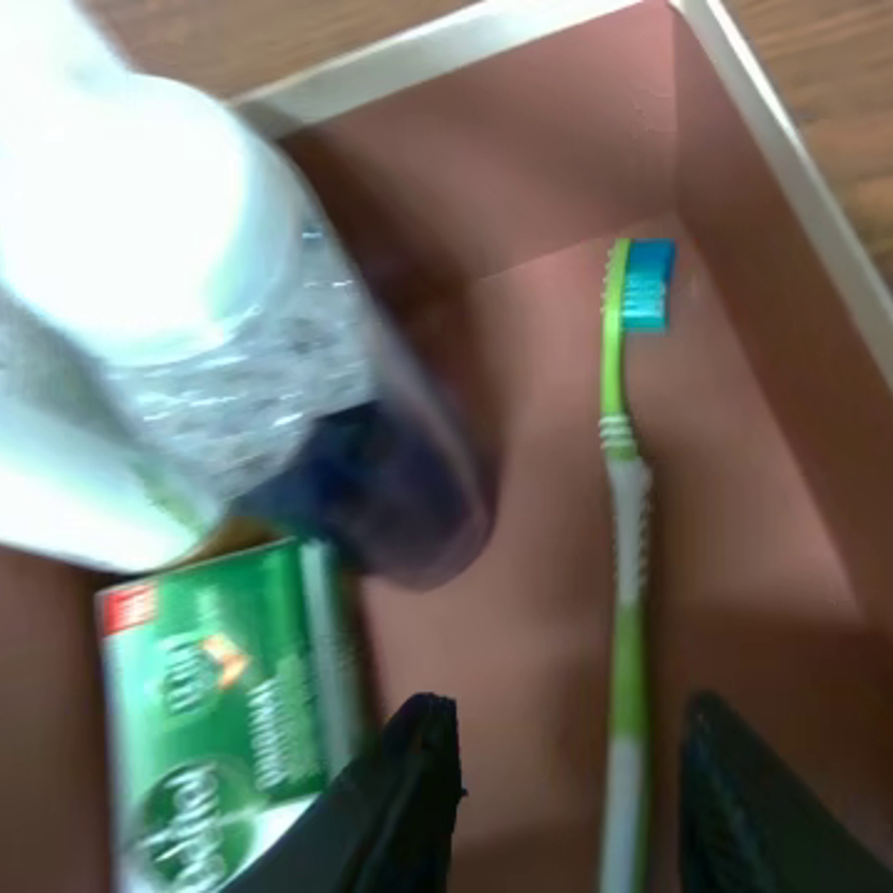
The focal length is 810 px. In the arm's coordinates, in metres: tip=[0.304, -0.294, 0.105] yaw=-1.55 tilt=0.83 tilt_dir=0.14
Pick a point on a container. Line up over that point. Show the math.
Container: pixel (544, 127)
Spot straight below the gripper: (601, 746)
Offset right in the image ~ -0.007 m
Offset up in the image ~ 0.137 m
Image right, in the arm's axes = (cos(yaw), sin(yaw)) = (cos(-1.55), sin(-1.55)) = (0.021, -1.000)
Image up, in the arm's axes = (-sin(yaw), cos(yaw)) = (1.000, 0.021)
Move = offset right * image right + offset up * image up = -0.007 * (0.021, -1.000) + 0.137 * (1.000, 0.021) = (0.137, 0.010) m
Goal = tip + move = (0.304, -0.294) + (0.137, 0.010) = (0.441, -0.284) m
Length of the move = sqrt(0.137**2 + 0.010**2) = 0.137 m
Lined up before moving (within 0.02 m)? 0.137 >= 0.02, so no
